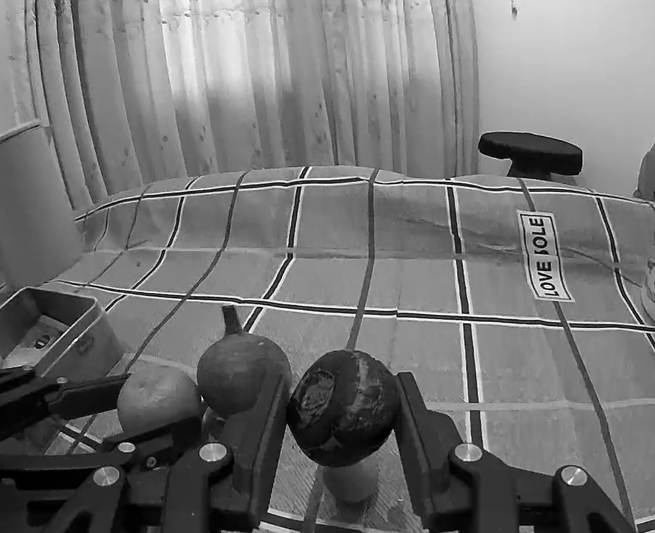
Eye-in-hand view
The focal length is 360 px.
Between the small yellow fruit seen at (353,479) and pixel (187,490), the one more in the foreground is pixel (187,490).
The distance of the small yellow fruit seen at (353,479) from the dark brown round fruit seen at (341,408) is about 0.061 m.
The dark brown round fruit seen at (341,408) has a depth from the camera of 0.095 m.
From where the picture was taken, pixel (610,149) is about 1.650 m away.
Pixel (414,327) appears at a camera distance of 0.238 m.
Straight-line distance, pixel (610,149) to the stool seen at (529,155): 0.736 m.
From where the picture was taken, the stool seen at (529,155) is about 1.584 m away.
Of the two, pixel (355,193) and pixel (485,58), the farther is pixel (485,58).
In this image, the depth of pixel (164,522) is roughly 0.050 m.
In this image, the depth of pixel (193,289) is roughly 0.315 m.
